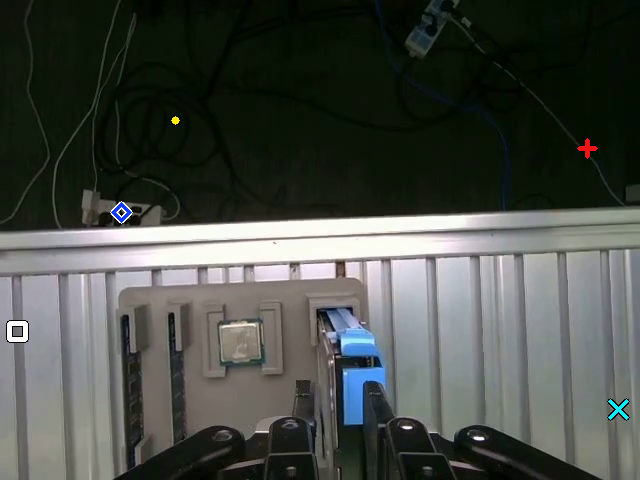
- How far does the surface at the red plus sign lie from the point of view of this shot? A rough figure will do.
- 122 cm.
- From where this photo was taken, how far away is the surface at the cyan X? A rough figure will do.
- 35 cm.
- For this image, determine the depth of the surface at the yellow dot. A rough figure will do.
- 117 cm.
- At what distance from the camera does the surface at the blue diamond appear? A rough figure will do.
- 114 cm.
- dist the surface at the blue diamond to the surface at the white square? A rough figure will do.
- 89 cm.
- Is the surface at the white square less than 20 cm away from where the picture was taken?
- No.
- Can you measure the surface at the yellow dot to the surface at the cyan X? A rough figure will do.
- 119 cm.
